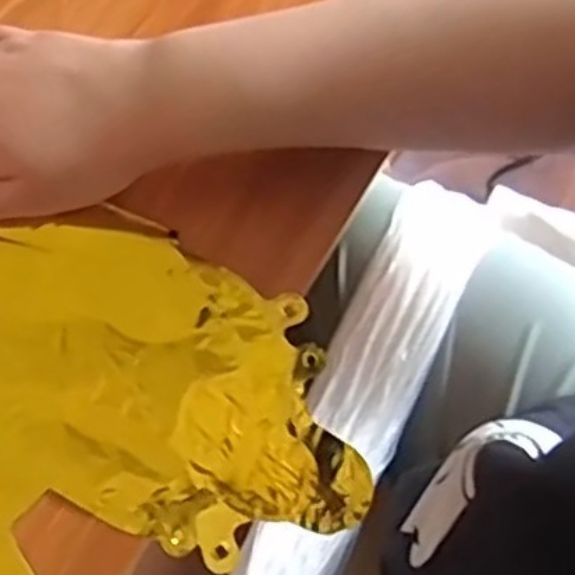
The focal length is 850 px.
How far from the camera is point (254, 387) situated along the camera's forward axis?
0.379m

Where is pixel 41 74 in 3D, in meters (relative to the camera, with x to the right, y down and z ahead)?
(-0.107, -0.092, 0.357)

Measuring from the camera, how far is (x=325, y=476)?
1.254 feet

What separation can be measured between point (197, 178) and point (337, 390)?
0.255 m

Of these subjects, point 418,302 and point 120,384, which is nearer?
point 120,384

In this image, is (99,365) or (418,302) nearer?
(99,365)

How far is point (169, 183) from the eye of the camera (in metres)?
0.397

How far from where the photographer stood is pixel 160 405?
0.371 m

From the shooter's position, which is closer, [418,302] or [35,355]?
[35,355]

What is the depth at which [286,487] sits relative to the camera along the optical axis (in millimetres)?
375

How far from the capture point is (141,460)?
364mm

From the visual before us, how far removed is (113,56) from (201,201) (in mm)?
80

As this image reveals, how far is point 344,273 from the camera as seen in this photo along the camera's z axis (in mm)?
643

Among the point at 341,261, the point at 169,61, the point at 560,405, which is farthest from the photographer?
the point at 341,261

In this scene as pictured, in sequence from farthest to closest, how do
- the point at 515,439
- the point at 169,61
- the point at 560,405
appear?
the point at 560,405 → the point at 515,439 → the point at 169,61

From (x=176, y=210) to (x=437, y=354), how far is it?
0.280m

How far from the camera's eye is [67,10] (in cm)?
43.9

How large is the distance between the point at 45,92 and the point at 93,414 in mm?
141

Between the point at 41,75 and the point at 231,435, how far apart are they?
0.578ft

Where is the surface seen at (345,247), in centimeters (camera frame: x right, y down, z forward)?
(4.2, -3.0, 64.1)

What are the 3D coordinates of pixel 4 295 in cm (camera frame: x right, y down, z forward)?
(-12.9, 0.4, 37.9)

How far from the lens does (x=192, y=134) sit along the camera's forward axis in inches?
14.40

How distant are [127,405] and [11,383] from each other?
5.2 cm
